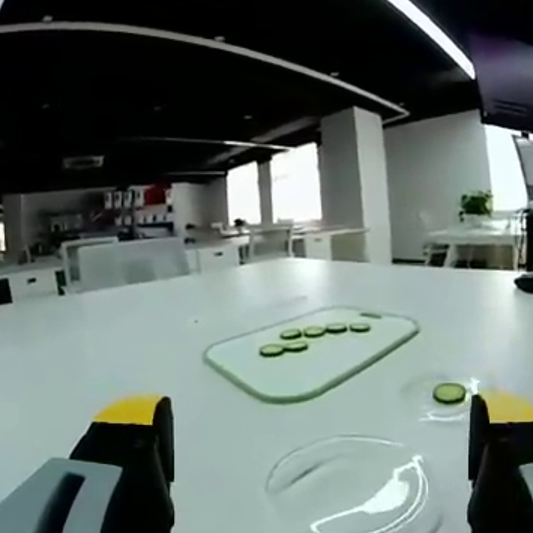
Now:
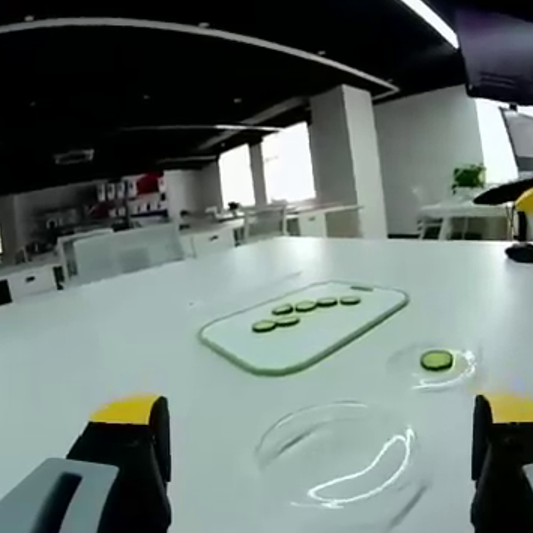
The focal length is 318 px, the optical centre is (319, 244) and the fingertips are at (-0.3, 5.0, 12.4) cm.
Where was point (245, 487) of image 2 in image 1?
[252, 518]
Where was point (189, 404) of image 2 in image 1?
[194, 427]
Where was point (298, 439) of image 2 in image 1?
[307, 471]
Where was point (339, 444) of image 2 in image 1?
[349, 477]
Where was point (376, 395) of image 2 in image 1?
[386, 428]
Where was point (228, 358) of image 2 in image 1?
[234, 381]
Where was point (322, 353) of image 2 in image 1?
[331, 381]
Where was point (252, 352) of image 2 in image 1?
[260, 377]
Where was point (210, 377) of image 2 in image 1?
[216, 399]
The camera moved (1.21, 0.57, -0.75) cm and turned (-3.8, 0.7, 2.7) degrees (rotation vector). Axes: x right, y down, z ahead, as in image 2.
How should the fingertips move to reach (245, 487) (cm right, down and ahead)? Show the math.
Match in image 1: (252, 518)
Lens distortion: too large to triangulate
Depth by eye ≈ 15.8 cm
Right of the camera ≈ -4.8 cm
Down from the camera ≈ 15.8 cm
Offset = (right, down, depth) − fingertips = (-4.8, 15.8, 15.8) − (-0.3, 5.0, 12.4) = (-4.5, 10.8, 3.4) cm
Between the fingers? no
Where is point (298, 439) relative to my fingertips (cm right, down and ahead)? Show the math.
Match in image 1: (307, 471)
Lens distortion: too large to triangulate
Depth by eye ≈ 20.6 cm
Right of the camera ≈ -1.6 cm
Down from the camera ≈ 14.6 cm
Offset = (right, down, depth) − fingertips = (-1.6, 14.6, 20.6) − (-0.3, 5.0, 12.4) = (-1.3, 9.6, 8.2) cm
Between the fingers? no
